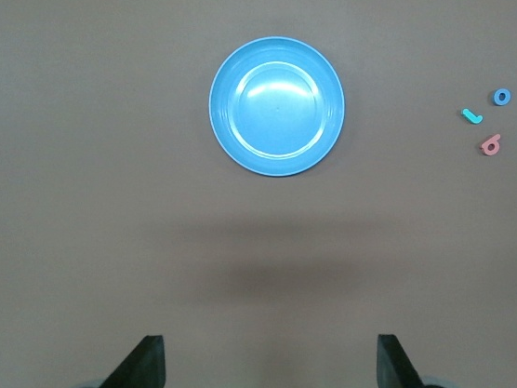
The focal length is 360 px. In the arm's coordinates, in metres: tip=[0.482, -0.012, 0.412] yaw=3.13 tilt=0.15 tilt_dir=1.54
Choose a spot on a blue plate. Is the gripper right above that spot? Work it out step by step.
Blue plate: at (276, 95)
Spot straight below the gripper: (288, 183)
Error right in the picture: about -0.016 m
Error up in the picture: about 0.135 m
Picture right, in the arm's axes = (cos(yaw), sin(yaw)) = (cos(3.13), sin(3.13)) = (-1.000, 0.012)
Picture up, in the arm's axes = (-sin(yaw), cos(yaw)) = (-0.012, -1.000)
Move = error right * picture right + error up * picture up = -0.016 * (-1.000, 0.012) + 0.135 * (-0.012, -1.000) = (0.014, -0.135) m
New position = tip + move = (0.482, -0.012) + (0.014, -0.135) = (0.496, -0.147) m
Length of the move = sqrt(0.014^2 + (-0.135)^2) = 0.136 m
Lined up (within 0.02 m)? 0.136 >= 0.02, so no
